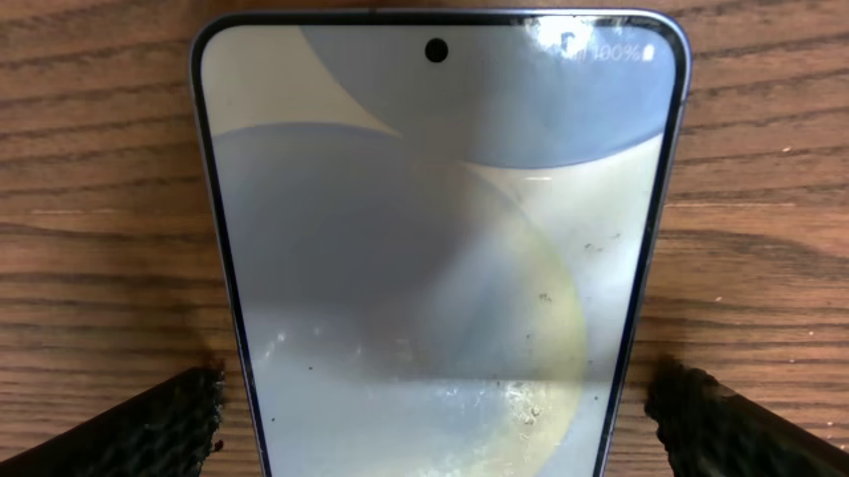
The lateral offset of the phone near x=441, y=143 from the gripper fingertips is 3 millimeters right.
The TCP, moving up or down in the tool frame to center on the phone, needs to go 55 millimeters up.
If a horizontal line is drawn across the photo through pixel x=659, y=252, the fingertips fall below it.
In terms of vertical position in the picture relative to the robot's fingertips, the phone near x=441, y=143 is further up.
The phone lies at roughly 72 millimeters from the camera.
